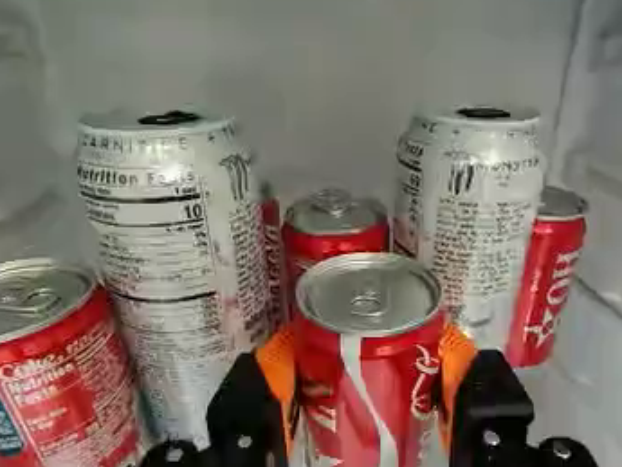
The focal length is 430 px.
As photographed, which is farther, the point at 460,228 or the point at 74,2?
the point at 74,2

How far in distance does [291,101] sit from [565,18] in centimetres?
20.6

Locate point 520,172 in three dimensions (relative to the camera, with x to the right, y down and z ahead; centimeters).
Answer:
(8.1, -2.4, 16.0)

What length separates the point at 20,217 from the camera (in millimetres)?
268

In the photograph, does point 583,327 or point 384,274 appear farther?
point 583,327

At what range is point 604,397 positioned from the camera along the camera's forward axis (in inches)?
11.31

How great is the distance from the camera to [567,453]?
0.109 metres

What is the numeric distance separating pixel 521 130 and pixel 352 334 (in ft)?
0.335

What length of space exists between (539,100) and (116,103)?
302mm

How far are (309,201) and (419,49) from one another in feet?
0.509

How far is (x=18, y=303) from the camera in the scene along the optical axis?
0.159 m

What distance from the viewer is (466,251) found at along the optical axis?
172 mm

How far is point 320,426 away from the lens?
0.503 ft

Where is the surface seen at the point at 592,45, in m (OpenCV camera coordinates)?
(0.204, -0.137, 0.297)

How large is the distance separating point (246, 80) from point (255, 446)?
24.8 cm

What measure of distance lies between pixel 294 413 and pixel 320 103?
0.729 ft

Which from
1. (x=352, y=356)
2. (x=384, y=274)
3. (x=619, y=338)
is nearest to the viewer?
(x=352, y=356)

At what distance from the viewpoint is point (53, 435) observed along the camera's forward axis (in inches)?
6.13

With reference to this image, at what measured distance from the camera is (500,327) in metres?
0.194

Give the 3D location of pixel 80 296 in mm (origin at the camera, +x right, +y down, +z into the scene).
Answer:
(-79, 23, 160)

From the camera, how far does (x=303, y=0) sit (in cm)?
29.1

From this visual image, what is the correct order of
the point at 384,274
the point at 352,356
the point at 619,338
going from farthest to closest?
the point at 619,338
the point at 384,274
the point at 352,356

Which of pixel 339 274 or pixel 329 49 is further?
pixel 329 49
